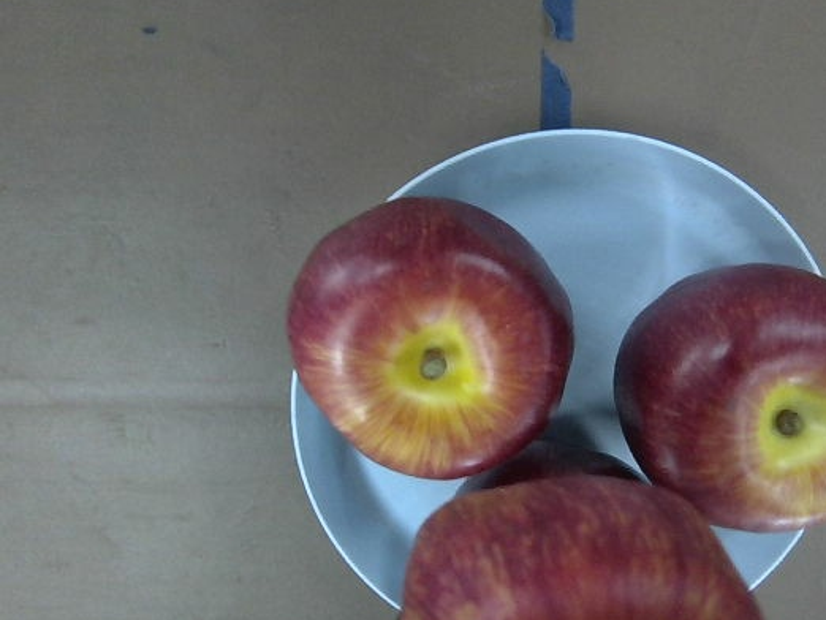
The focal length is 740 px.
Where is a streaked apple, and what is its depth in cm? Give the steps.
Pixel: (761, 380)
Endpoints: (761, 264), (761, 530)
Apparent span = 530 - 264 = 266 px
Physical span ≈ 7.3 cm
Depth = focal length × physical span / apparent span = 740 × 7.3 / 266 = 20.3 cm
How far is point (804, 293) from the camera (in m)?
0.195
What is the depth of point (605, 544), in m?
0.115
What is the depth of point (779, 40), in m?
0.234
